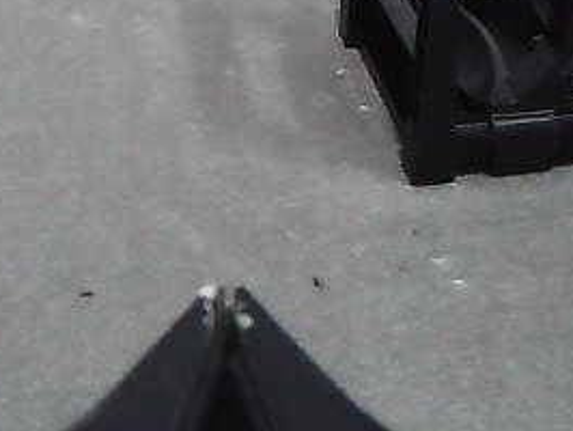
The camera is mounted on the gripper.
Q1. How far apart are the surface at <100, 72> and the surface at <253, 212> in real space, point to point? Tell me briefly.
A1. approx 11.7 centimetres

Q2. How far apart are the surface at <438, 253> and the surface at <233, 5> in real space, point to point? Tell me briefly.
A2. approx 19.5 centimetres

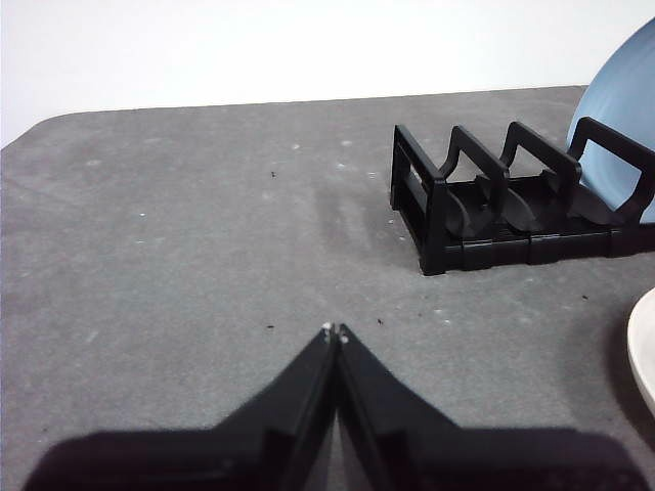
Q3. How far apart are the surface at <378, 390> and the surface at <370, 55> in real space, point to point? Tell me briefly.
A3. approx 71.6 centimetres

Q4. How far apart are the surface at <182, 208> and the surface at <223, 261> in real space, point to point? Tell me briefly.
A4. approx 10.6 centimetres

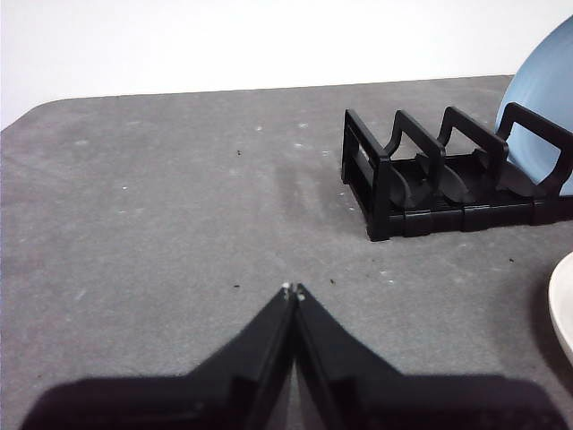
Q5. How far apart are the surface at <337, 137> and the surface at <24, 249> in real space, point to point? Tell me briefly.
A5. approx 37.5 centimetres

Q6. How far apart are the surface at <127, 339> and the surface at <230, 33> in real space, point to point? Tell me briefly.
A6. approx 58.3 centimetres

